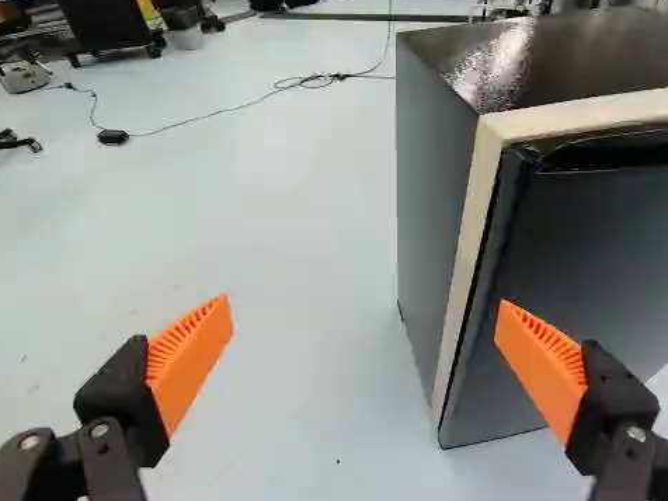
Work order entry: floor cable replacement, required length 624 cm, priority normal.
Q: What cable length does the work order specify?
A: 624 cm
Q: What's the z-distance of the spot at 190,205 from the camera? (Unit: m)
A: Estimated at 1.57 meters.
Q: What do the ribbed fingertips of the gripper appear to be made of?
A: They appear to be made of plastic or a rubber-like material.
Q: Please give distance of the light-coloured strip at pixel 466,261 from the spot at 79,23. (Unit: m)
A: It's about 4.21 meters.
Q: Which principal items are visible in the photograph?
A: Gripper fingers, a dark box-shaped object, a cable, background equipment
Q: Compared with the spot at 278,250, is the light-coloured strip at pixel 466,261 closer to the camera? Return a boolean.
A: true
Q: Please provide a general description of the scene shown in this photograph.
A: A gripper with two orange, ribbed fingers is held above a pale floor, beside a large dark box-shaped object with a cream-coloured edge. A thin cable runs across the floor behind it, and assorted equipment is visible in the background.
